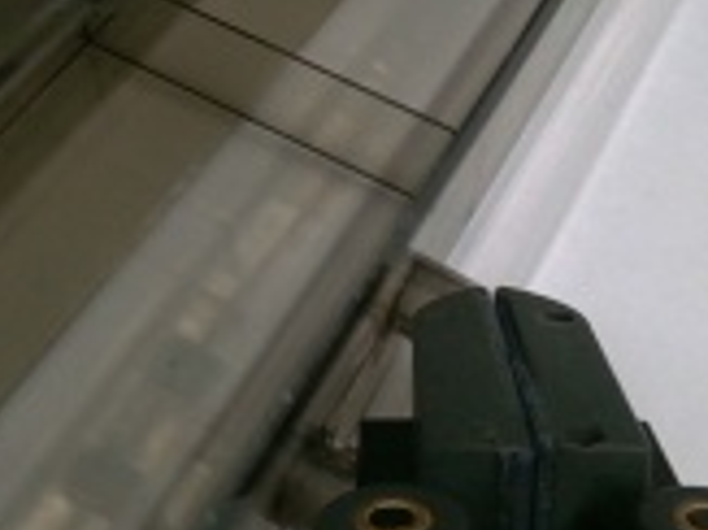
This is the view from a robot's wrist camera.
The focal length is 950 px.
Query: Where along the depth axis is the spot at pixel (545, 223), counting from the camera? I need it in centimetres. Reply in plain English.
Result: The camera is 14.1 centimetres from the spot at pixel (545, 223).
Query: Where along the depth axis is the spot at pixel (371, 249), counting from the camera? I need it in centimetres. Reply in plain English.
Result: The camera is 13.8 centimetres from the spot at pixel (371, 249).
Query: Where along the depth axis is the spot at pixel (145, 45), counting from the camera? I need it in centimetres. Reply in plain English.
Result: The camera is 15.6 centimetres from the spot at pixel (145, 45).
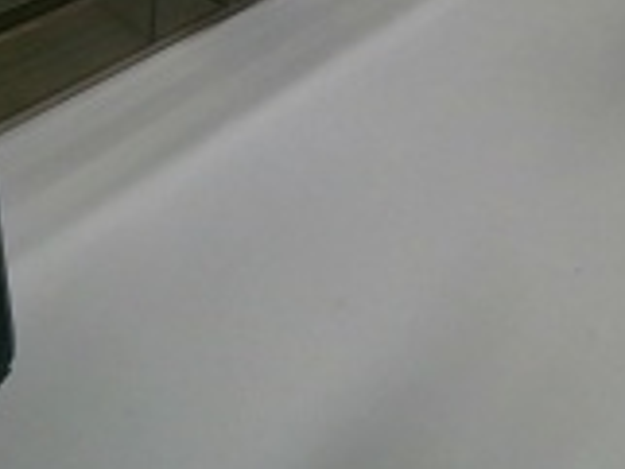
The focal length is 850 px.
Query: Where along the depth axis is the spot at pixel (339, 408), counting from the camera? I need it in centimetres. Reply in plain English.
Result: The camera is 20.7 centimetres from the spot at pixel (339, 408).
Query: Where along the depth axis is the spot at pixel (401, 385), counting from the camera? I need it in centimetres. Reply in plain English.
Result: The camera is 21.4 centimetres from the spot at pixel (401, 385).
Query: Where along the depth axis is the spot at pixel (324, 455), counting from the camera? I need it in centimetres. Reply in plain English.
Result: The camera is 20.0 centimetres from the spot at pixel (324, 455).
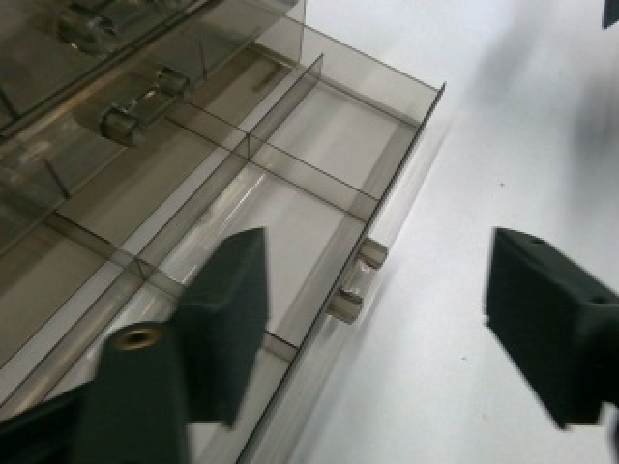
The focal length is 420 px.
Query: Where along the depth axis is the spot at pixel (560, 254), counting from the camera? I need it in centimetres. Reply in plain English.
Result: The camera is 7.8 centimetres from the spot at pixel (560, 254).
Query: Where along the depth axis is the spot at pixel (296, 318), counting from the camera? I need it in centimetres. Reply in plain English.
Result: The camera is 16.7 centimetres from the spot at pixel (296, 318).
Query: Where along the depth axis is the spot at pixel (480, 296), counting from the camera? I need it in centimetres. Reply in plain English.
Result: The camera is 18.1 centimetres from the spot at pixel (480, 296).
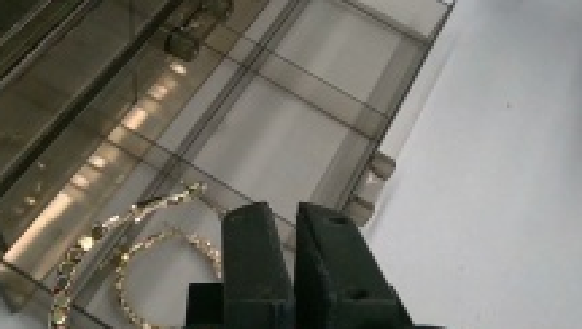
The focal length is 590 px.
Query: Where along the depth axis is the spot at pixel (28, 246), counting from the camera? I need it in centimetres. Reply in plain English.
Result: The camera is 21.4 centimetres from the spot at pixel (28, 246).
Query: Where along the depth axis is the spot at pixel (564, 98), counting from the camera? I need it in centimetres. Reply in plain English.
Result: The camera is 32.6 centimetres from the spot at pixel (564, 98).
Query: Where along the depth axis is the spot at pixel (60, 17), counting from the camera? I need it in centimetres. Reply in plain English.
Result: The camera is 14.7 centimetres from the spot at pixel (60, 17).
